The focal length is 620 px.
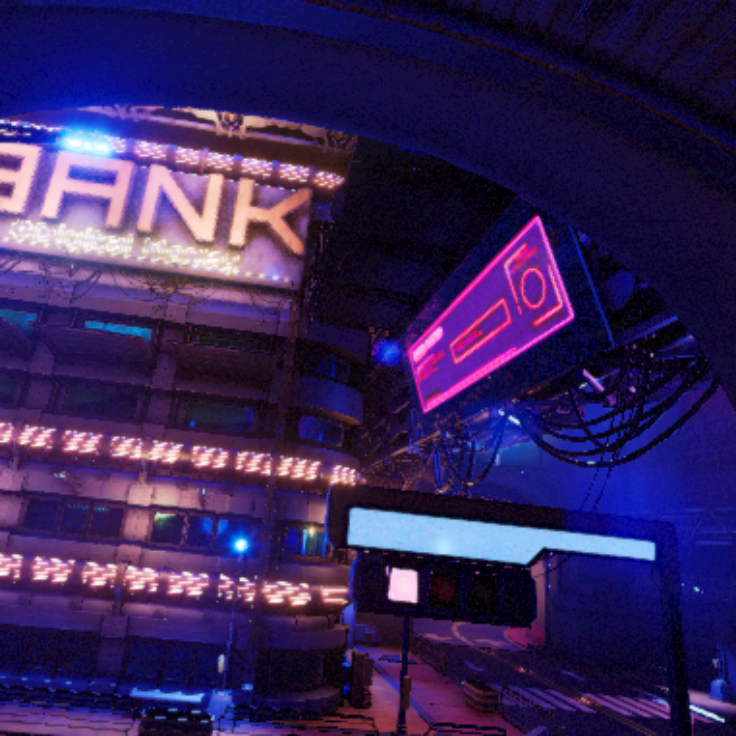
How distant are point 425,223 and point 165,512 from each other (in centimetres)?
1587

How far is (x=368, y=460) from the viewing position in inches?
1500

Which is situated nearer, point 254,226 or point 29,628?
point 29,628

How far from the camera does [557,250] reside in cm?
1409

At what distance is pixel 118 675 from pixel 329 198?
72.3 ft

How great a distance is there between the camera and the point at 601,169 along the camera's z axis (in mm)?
7684

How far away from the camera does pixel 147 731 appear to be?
1950cm

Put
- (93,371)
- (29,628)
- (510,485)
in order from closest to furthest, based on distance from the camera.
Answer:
1. (29,628)
2. (93,371)
3. (510,485)

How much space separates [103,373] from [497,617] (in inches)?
832

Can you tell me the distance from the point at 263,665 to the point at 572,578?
3301 cm

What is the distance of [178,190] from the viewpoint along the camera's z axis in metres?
26.3

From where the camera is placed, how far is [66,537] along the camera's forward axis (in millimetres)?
24160

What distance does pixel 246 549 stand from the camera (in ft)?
84.1

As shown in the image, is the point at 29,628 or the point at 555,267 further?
the point at 29,628

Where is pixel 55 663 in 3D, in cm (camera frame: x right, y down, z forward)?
(-1155, 1071, 2302)

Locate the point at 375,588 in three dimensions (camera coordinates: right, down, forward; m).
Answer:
(0.06, 3.01, 8.99)

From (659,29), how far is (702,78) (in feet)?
2.10

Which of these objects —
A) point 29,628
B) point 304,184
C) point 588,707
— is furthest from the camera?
point 588,707

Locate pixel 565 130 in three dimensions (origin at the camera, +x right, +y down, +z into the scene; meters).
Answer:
(2.36, -2.90, 7.43)

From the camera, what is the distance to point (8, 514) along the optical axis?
24001 millimetres

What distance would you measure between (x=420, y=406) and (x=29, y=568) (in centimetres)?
1591

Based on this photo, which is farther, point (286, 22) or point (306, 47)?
point (306, 47)

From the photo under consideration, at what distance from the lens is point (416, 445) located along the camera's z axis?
91.0 feet
